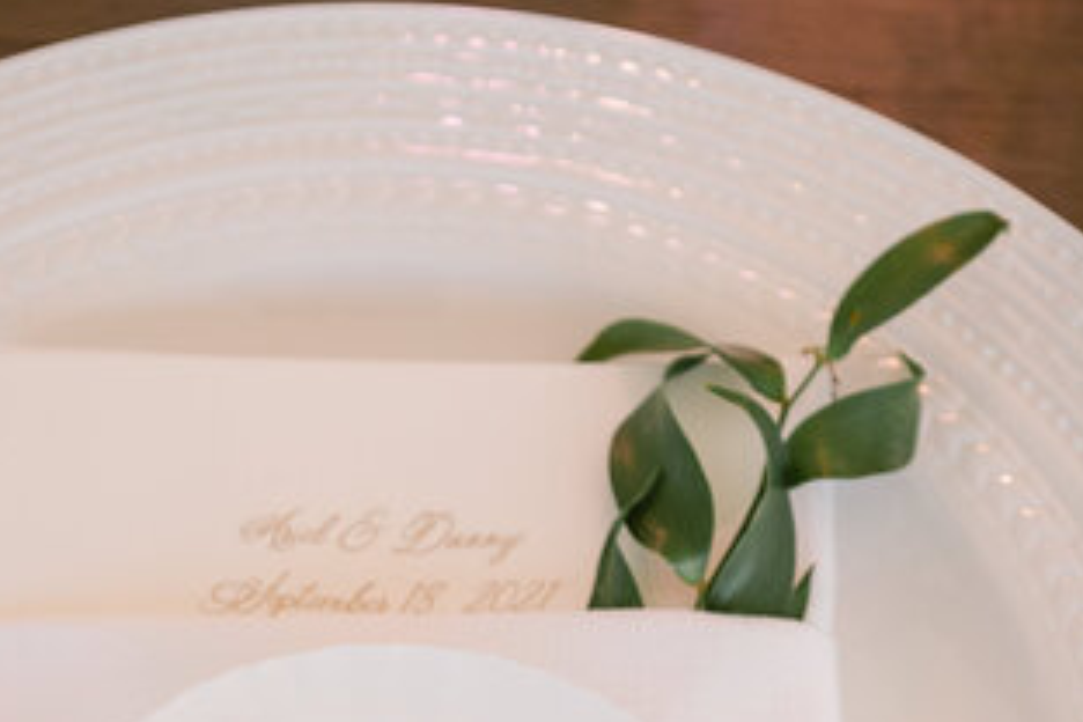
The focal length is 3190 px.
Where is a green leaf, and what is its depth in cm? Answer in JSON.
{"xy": [661, 487], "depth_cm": 55.2}
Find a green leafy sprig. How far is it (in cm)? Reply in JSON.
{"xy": [786, 442], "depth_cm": 56.2}
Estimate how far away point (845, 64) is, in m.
0.650
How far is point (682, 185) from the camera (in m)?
0.600
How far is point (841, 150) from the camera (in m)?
0.601
